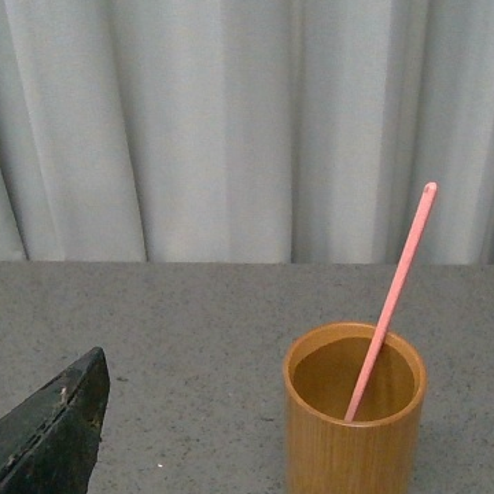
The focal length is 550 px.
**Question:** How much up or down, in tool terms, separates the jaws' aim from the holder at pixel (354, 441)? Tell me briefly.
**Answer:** Go 0.162 metres down.

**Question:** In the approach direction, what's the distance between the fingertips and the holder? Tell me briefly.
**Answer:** The holder: 0.117 metres.

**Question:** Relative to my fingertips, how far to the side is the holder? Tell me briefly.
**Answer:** 0.032 metres to the right or so.

